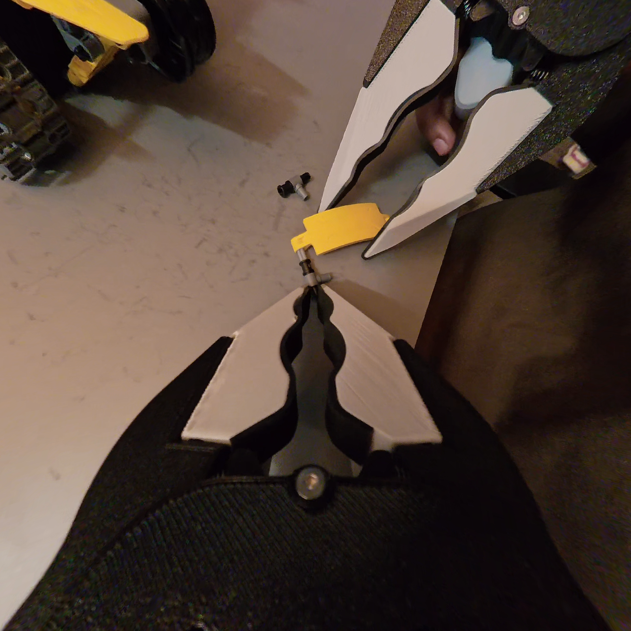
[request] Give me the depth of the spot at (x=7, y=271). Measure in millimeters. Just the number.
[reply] 127
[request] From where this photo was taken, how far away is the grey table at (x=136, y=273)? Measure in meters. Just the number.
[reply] 0.140
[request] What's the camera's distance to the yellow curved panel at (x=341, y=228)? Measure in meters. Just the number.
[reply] 0.160
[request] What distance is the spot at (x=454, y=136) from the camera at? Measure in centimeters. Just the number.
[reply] 17.7
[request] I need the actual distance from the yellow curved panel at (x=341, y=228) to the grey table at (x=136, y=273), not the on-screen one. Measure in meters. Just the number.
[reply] 0.116
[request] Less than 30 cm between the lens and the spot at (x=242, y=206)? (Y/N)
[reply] Y
